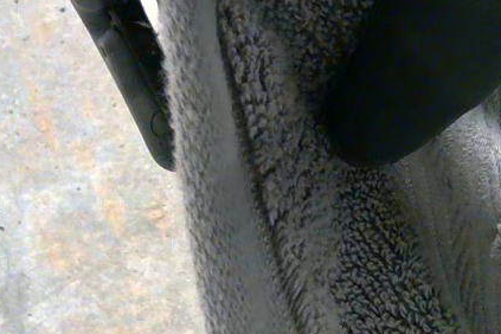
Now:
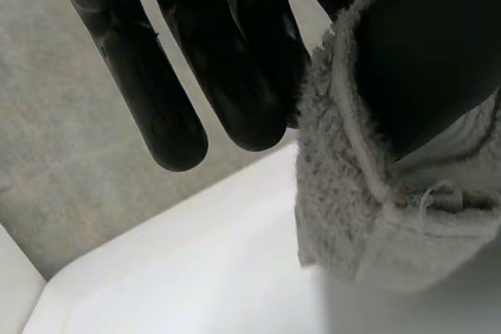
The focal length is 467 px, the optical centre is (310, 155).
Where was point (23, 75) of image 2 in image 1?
out of view
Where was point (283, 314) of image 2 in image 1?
out of view
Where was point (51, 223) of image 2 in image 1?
out of view
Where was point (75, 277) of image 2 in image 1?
out of view
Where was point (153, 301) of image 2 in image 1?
out of view
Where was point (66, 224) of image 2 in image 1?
out of view
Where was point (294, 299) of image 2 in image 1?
out of view
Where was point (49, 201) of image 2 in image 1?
out of view
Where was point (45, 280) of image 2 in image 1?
out of view
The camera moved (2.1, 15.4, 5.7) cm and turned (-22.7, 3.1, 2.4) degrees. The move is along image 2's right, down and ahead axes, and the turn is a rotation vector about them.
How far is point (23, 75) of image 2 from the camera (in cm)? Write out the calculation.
Match in image 1: out of view, so can't triangulate
Depth by eye ≈ 61.2 cm
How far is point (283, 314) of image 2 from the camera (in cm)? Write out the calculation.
Match in image 1: out of view, so can't triangulate
Depth by eye ≈ 34.3 cm
